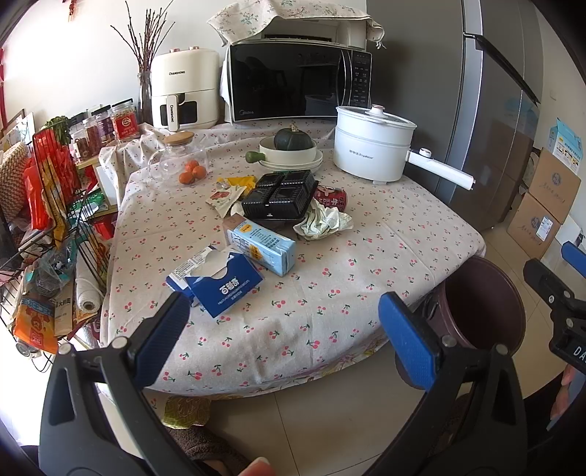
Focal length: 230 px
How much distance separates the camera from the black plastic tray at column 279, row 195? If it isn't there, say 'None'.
35.1 cm
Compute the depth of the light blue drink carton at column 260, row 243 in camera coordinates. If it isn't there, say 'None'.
31.2 cm
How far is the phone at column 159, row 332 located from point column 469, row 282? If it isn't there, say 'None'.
None
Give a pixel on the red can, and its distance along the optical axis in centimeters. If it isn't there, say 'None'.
column 331, row 195, 40.5 cm
